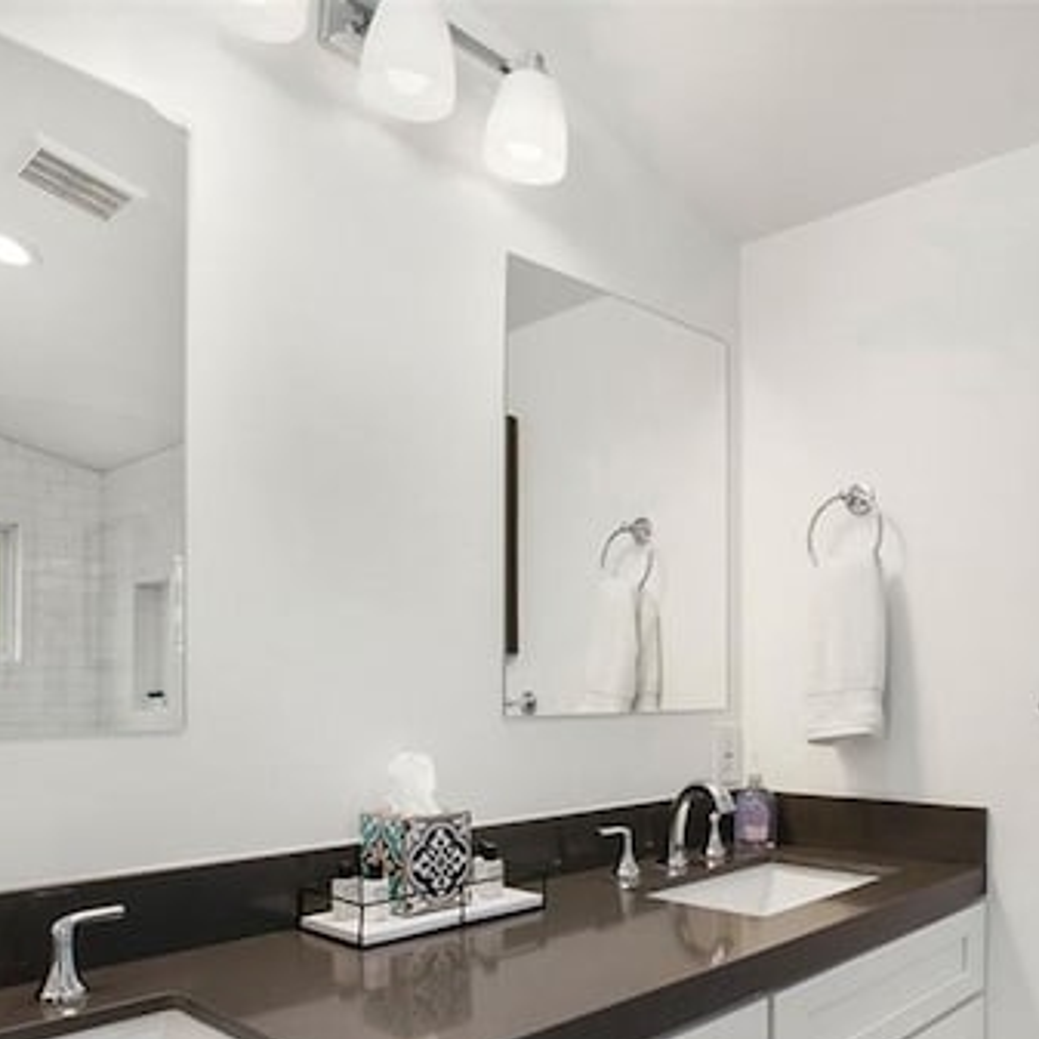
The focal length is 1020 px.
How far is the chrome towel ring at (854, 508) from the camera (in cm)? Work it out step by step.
Edges: (870, 488), (810, 563)
Actual size ≈ 18.5 cm
Size in pixels = √((870 - 810)² + (563 - 488)²) = 96 px
Distance = focal length × actual size / size in pixels = 1020 × 18.5 / 96 = 196.6 cm
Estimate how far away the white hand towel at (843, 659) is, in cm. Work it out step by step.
Edges: (854, 555), (845, 739)
Actual size ≈ 34.0 cm
Size in pixels = √((854 - 845)² + (739 - 555)²) = 184 px
Distance = focal length × actual size / size in pixels = 1020 × 34.0 / 184 = 188.5 cm
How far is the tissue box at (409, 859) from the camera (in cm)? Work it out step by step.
Edges: (358, 859), (473, 859)
Actual size ≈ 15.7 cm
Size in pixels = 473 - 358 = 115 px
Distance = focal length × actual size / size in pixels = 1020 × 15.7 / 115 = 139.3 cm
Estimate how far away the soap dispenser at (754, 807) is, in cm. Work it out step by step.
Edges: (754, 774), (754, 850)
Actual size ≈ 15.3 cm
Size in pixels = 850 - 774 = 76 px
Distance = focal length × actual size / size in pixels = 1020 × 15.3 / 76 = 205.3 cm
